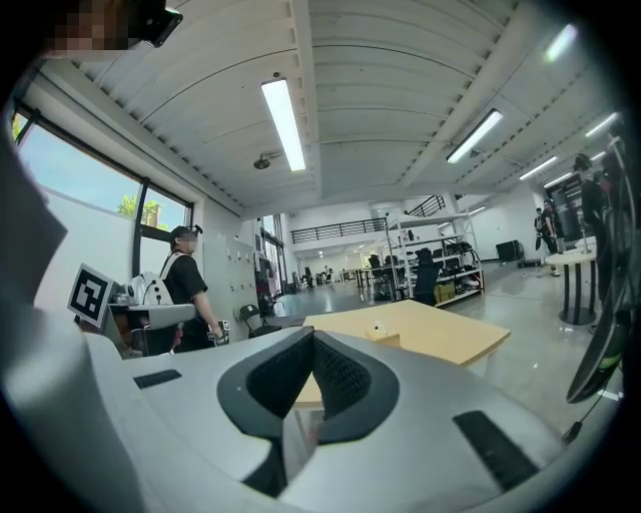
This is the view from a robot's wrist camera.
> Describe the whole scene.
A fisheye view shows a large, bright indoor space with a white ceiling, strip lights and a glossy floor. A light wood table stands just beyond the gripper, with a person in a black shirt and cap to the left and more people to the right. Metal shelving holding various items and a railed upper level are in the background.
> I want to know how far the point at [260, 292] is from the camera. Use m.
Estimated at 3.32 m.
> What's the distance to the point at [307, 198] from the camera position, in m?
The camera is 3.12 m from the point at [307, 198].
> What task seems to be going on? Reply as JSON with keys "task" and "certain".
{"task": "unclear; possibly handling a small item on a wooden-topped table", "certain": false}
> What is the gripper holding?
Nothing that can be seen.
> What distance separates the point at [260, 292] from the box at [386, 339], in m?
Looks like 3.23 m.
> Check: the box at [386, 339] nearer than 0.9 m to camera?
Yep
